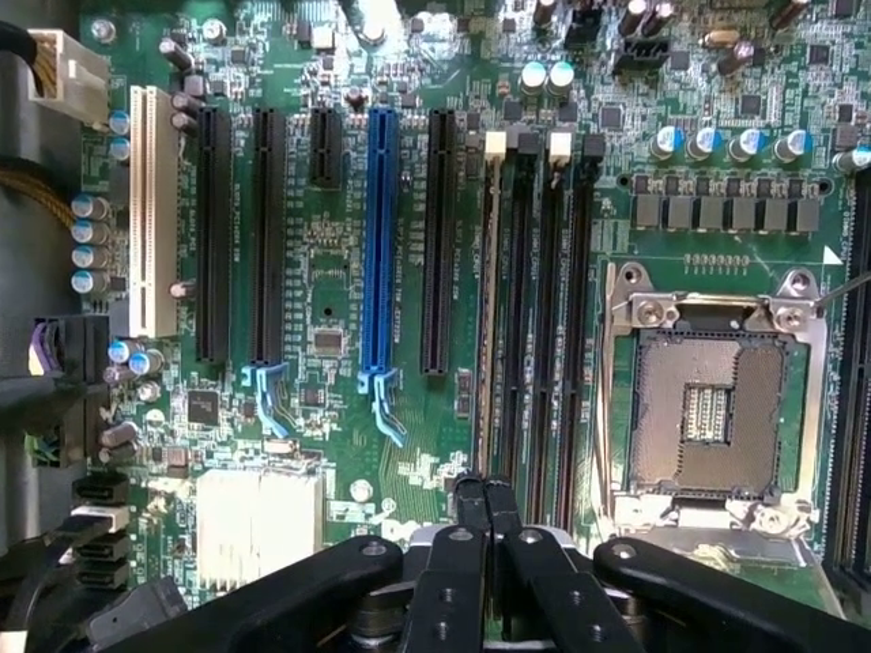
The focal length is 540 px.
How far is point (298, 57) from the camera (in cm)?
19.0
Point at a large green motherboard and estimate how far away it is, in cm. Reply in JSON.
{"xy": [628, 275], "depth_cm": 18.7}
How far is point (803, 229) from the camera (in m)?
0.17
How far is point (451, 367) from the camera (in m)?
0.19
